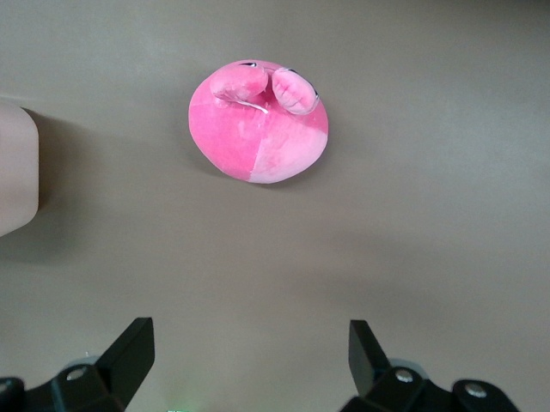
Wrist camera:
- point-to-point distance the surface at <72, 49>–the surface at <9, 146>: 17.3 centimetres
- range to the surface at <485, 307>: 59.2 centimetres
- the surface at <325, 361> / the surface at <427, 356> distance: 19.1 centimetres
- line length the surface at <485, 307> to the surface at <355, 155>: 36.7 centimetres
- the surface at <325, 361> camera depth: 61.4 centimetres
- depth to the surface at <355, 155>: 53.2 centimetres
